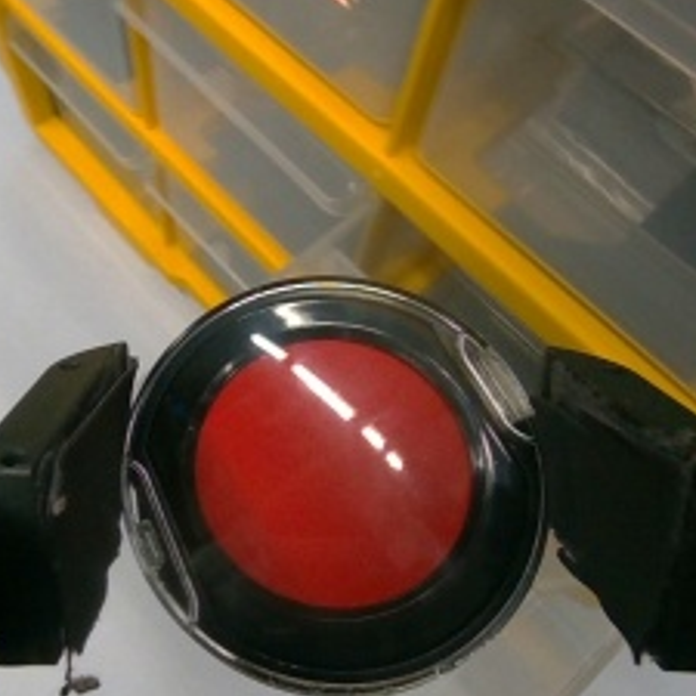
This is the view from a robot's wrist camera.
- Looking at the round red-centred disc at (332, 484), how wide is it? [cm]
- 3.3cm
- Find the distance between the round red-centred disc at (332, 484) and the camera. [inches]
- 3.1in
